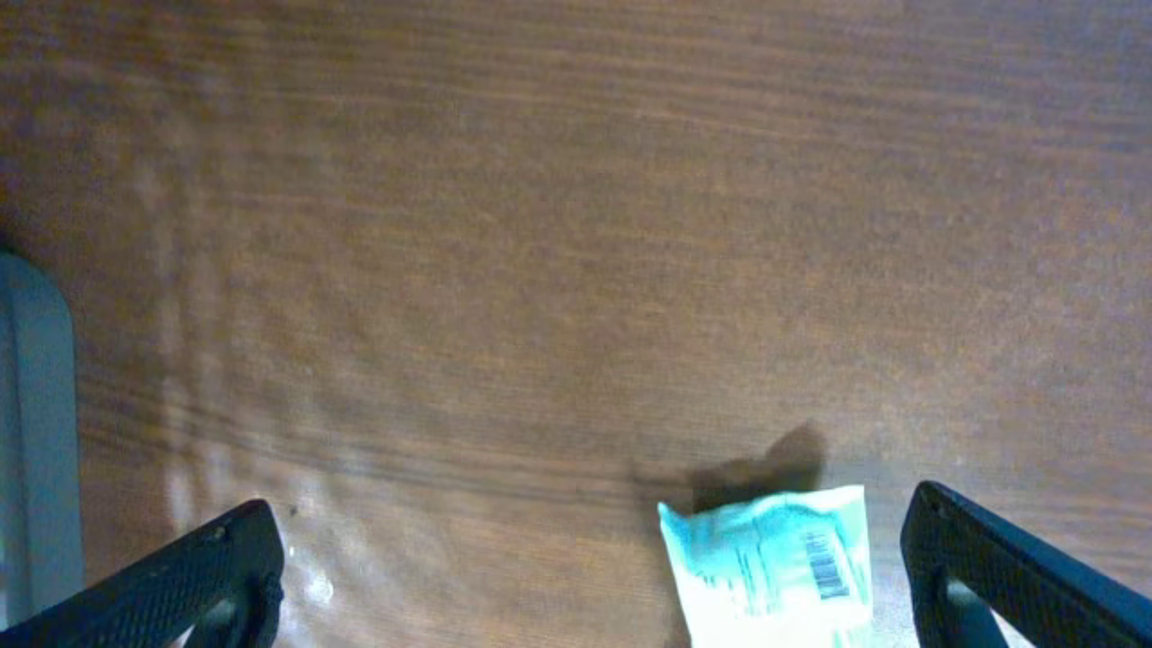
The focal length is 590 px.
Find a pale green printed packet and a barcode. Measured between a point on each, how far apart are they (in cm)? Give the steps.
Pale green printed packet: pixel (765, 555), depth ~ 21.5 cm
Barcode: pixel (821, 558), depth ~ 21.3 cm
Difference across the image ~ 2.0 cm
Depth difference = 21.5 - 21.3 = 0.2 cm
Straight-line distance = sqrt(difference across the image**2 + depth difference**2) = sqrt(2.0**2 + 0.2**2) = 2.0 cm
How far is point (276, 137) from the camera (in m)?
0.255
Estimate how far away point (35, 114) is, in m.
0.266
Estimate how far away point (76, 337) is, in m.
0.271
